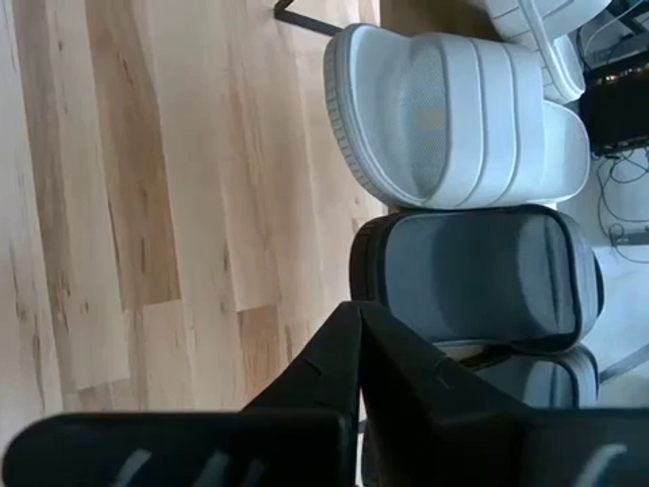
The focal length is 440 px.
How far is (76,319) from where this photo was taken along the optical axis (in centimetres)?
30.1

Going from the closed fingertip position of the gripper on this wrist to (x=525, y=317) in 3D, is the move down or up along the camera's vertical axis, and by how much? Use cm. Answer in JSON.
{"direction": "down", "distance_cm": 3.1}

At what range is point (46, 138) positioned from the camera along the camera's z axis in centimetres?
29.8

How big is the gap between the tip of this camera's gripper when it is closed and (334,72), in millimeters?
159

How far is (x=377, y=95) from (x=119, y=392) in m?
0.27

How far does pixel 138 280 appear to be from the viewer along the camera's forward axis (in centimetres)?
32.7

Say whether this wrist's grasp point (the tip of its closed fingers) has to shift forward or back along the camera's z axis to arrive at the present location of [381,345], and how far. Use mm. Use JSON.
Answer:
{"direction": "back", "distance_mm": 29}

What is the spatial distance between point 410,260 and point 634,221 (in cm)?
310.3

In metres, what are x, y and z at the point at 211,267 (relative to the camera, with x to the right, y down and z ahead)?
(-0.093, 0.019, 0.360)

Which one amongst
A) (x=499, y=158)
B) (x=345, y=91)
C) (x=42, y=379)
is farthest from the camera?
(x=42, y=379)

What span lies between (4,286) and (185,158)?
0.15 metres

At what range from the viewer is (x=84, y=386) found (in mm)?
301

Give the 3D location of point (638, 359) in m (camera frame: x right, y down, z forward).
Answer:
(2.016, 0.742, 2.786)

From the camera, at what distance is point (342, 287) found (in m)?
0.44

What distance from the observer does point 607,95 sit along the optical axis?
249.5cm

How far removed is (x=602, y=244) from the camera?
258.1 cm

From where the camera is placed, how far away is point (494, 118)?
0.26 metres

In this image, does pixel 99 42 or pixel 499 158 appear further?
pixel 99 42

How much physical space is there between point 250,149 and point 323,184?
0.08 meters

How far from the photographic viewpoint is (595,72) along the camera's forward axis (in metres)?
2.56

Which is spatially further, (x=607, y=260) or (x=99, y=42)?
(x=607, y=260)

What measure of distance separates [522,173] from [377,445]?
0.23 meters

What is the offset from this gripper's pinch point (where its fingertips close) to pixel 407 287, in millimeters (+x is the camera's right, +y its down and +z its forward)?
(35, 5, 130)

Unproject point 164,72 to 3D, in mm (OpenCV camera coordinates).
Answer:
(-128, -137, 348)

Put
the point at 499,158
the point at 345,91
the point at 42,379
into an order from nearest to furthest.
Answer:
1. the point at 345,91
2. the point at 499,158
3. the point at 42,379

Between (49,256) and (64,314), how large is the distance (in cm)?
4.1

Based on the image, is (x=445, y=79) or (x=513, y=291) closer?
(x=445, y=79)
